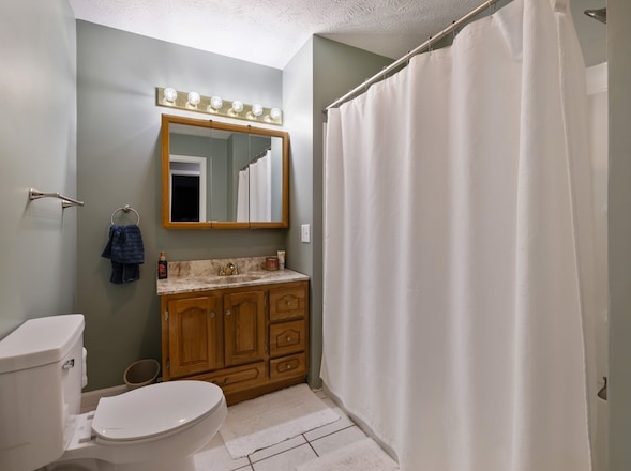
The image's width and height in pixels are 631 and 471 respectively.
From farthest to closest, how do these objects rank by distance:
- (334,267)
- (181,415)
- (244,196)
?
(244,196) > (334,267) > (181,415)

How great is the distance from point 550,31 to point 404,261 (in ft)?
2.92

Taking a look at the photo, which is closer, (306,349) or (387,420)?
(387,420)

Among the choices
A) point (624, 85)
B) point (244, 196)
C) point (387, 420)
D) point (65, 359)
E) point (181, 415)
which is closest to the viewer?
point (624, 85)

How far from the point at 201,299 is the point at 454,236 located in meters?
1.44

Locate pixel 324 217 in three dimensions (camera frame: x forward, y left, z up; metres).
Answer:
(2.01, -0.06, 0.13)

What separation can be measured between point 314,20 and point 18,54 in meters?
1.58

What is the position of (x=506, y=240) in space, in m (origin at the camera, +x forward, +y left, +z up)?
(0.97, -0.65, -0.01)

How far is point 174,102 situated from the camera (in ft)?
6.63

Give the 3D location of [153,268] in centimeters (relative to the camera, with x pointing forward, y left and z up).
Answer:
(200, 119, -24)

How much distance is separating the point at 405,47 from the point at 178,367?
110 inches

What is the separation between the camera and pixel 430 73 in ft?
3.82

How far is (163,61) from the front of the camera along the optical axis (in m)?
2.00

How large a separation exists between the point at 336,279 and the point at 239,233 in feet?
3.12

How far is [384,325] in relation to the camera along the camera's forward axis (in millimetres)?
1483

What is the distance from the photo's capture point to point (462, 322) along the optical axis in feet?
3.45

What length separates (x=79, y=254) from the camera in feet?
5.87

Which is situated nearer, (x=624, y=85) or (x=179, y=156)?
(x=624, y=85)

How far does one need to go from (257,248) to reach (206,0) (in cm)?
172

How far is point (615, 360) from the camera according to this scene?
0.54 metres

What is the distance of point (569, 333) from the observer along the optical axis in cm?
84

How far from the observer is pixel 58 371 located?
2.82 feet
